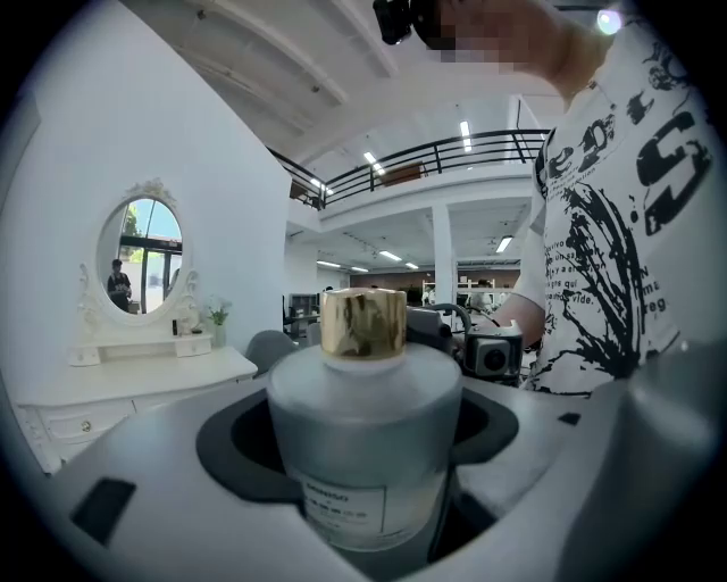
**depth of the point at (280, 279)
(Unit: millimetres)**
1230 millimetres

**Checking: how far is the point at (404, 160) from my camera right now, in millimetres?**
2771 millimetres

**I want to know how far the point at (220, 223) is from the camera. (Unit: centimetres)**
80.3 centimetres

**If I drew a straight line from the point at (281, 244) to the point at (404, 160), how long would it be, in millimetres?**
3002 millimetres

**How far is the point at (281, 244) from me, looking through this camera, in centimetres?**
122.7 centimetres

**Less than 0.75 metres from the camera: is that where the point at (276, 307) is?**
No

